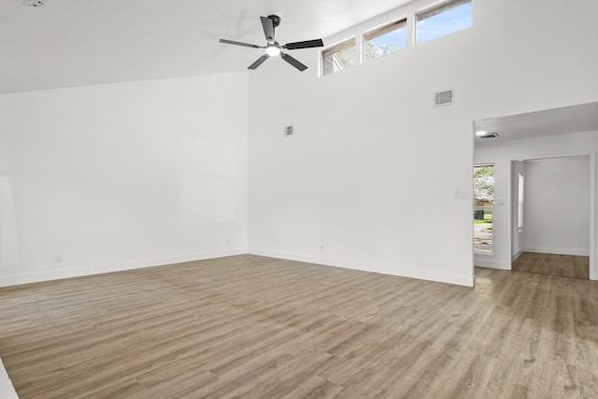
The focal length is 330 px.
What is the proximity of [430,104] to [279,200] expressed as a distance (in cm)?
370

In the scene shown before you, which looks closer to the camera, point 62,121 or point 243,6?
point 243,6

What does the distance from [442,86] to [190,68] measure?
463 centimetres

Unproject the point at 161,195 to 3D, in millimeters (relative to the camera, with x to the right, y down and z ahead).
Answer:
(-2716, -80, 6591)

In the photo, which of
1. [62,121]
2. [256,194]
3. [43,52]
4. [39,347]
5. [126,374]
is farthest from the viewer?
[256,194]

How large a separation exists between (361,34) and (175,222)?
5153 millimetres

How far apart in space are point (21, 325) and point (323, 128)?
210 inches

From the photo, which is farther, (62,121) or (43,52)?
(62,121)

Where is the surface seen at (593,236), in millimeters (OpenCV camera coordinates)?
(4769, 597, 5162)

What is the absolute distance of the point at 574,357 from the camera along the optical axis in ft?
8.10

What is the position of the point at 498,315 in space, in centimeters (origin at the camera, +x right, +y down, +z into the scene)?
(215, 125, 345)

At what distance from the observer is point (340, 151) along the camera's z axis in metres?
6.31

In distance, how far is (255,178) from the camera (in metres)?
7.91

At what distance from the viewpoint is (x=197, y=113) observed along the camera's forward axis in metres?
7.20

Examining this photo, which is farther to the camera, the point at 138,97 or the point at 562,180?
the point at 562,180

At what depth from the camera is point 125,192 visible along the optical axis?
20.1 feet

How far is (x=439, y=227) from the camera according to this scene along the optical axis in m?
5.00

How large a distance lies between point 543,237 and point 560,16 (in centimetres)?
616

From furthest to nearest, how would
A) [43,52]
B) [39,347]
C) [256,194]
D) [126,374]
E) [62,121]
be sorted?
[256,194]
[62,121]
[43,52]
[39,347]
[126,374]

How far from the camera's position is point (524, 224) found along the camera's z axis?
28.0ft

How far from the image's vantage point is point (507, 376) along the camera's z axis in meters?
2.19

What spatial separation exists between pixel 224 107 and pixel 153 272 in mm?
3975

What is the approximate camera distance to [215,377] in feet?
7.28
